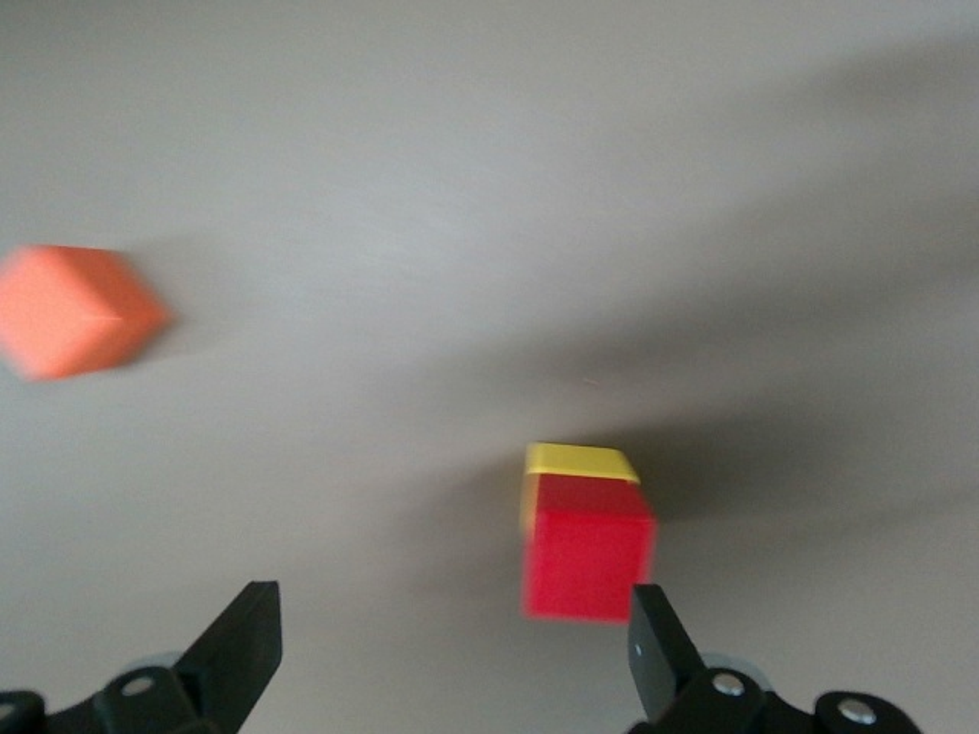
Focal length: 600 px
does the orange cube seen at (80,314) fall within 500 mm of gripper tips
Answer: Yes
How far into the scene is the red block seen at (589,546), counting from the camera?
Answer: 232 mm
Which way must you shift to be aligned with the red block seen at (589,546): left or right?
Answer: Right
